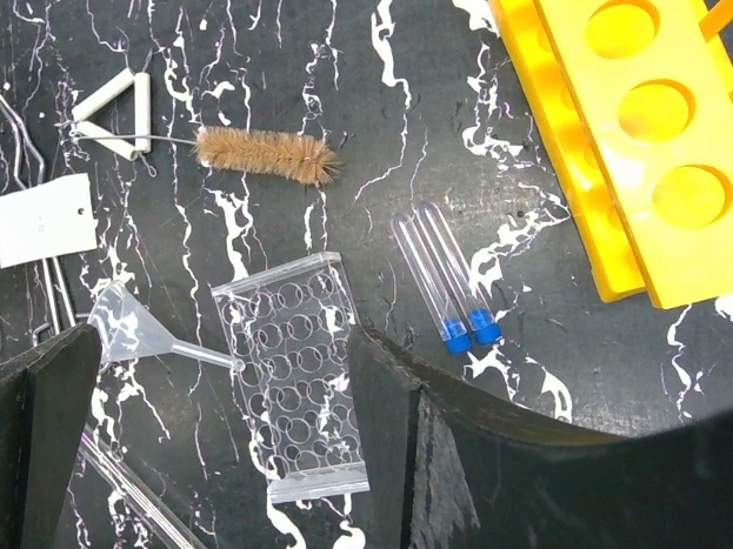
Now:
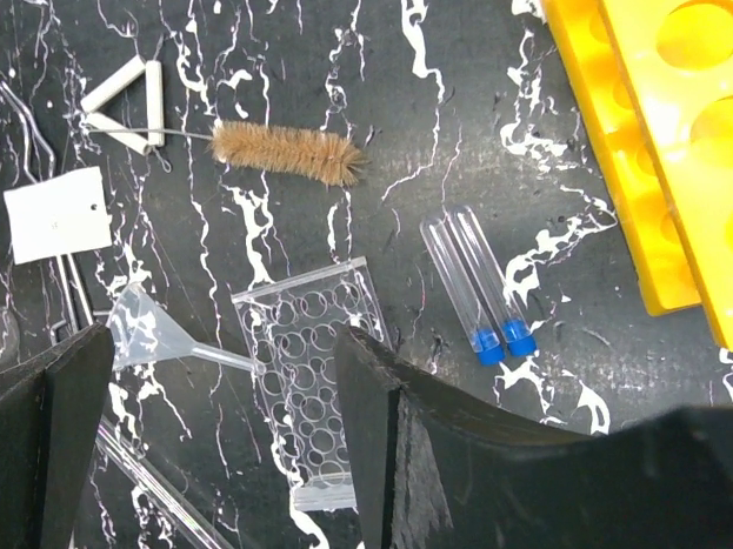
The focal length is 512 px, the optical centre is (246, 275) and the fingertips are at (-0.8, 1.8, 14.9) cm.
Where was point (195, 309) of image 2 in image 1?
[177, 309]
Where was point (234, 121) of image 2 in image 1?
[217, 127]
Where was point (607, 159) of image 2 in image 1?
[559, 158]
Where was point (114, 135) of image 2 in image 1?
[103, 142]
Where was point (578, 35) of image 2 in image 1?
[527, 47]
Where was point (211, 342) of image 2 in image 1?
[191, 340]
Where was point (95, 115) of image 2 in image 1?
[85, 124]
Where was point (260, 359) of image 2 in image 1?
[238, 353]
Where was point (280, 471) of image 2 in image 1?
[258, 470]
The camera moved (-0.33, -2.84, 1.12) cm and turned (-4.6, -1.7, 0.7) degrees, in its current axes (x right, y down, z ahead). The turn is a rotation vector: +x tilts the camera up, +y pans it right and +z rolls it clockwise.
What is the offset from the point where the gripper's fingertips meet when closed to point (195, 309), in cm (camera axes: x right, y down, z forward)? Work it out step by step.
Same point in image 1: (177, 309)
Lens distortion: small
With the camera's turn undone = (177, 309) rotated by (4.6, 1.7, -0.7) degrees = (193, 269)
Disparity in y = 269 - 309 = -40 px
Pixels from centre = 269 - 275 = -6 px
Depth = (focal length * move down - pixels from centre * move ahead) / disparity = (512 * (-2.84) - (-6) * 1.12) / (-40) = (-1454.08 - (-6.72)) / (-40) = -1447.36 / (-40) = 36.2 cm
Right of the camera = (x - centre x) * depth / focal length = (195 - 246) * 36.2 / 512 = -3.6 cm
Down from the camera = (y - centre y) * depth / focal length = (309 - 275) * 36.2 / 512 = 2.4 cm
From the fingertips = (right, down, depth) - fingertips = (-3.6, 2.4, 36.2) - (-0.8, 1.8, 14.9) = (-2.8, 0.6, 21.3) cm
Between the fingers? no
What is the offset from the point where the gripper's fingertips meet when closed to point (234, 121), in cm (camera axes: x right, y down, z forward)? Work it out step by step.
Same point in image 1: (217, 127)
Lens distortion: small
With the camera's turn undone = (217, 127) rotated by (4.6, 1.7, -0.7) degrees = (230, 82)
Disparity in y = 82 - 121 = -39 px
Pixels from centre = 82 - 275 = -193 px
Depth = (focal length * move down - pixels from centre * move ahead) / disparity = (512 * (-2.84) - (-193) * 1.12) / (-39) = (-1454.08 - (-216.16)) / (-39) = -1237.92 / (-39) = 31.7 cm
Right of the camera = (x - centre x) * depth / focal length = (234 - 246) * 31.7 / 512 = -0.7 cm
Down from the camera = (y - centre y) * depth / focal length = (121 - 275) * 31.7 / 512 = -9.5 cm
From the fingertips = (right, down, depth) - fingertips = (-0.7, -9.5, 31.7) - (-0.8, 1.8, 14.9) = (0.1, -11.3, 16.8) cm
Between the fingers? no
